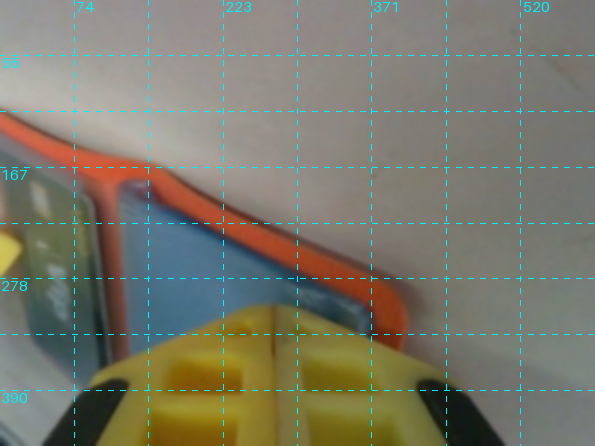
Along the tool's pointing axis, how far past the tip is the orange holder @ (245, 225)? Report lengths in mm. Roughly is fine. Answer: 19
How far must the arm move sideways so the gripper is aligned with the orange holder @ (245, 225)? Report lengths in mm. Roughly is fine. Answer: left by 6
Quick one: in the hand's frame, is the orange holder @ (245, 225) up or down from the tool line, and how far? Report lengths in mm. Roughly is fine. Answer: up by 11
